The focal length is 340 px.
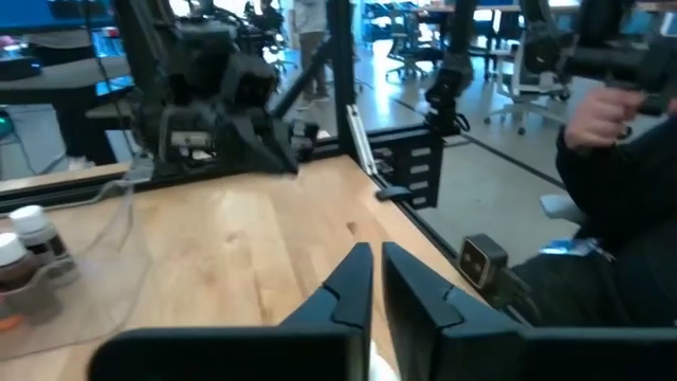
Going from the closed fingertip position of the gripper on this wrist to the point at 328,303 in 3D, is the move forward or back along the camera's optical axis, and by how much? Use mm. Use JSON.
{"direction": "back", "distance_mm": 43}

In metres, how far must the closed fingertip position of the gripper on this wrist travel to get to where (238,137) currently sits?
0.262

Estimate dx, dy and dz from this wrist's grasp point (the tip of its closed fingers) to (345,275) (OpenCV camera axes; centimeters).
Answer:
(-0.9, 0.0, -3.0)

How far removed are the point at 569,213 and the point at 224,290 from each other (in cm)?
76.2

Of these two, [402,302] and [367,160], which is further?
[367,160]

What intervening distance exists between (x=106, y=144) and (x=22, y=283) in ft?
2.624

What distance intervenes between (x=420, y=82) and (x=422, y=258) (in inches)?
183.70

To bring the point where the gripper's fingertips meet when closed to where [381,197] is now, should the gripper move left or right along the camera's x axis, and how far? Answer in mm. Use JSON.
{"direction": "right", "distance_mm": 55}

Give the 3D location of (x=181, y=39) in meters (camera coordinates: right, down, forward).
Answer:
(-0.173, -0.167, 0.367)

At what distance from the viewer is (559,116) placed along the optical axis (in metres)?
3.003

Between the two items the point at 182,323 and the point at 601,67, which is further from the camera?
the point at 601,67

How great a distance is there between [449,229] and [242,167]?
1676mm

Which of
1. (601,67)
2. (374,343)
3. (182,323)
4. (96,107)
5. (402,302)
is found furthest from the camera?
(96,107)

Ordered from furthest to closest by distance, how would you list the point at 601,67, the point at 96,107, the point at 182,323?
the point at 96,107, the point at 601,67, the point at 182,323

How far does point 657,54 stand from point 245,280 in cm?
65.1

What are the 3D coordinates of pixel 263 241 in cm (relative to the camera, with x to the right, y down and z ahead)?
(-10.9, 6.7, 48.1)

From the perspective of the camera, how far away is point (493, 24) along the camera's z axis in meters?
3.945

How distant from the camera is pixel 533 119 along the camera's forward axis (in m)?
3.344

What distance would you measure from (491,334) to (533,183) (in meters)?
2.533

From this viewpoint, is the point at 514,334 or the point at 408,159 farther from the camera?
the point at 408,159

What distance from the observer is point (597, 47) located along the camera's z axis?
0.561 m

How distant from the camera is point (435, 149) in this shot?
31.07 inches

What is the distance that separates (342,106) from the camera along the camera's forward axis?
0.686 meters

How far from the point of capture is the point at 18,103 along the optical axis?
3.140 feet

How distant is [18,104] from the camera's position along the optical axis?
96.0 centimetres

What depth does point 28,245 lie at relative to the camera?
0.381m

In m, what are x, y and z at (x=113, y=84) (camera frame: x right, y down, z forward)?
(-0.680, -0.329, 1.014)
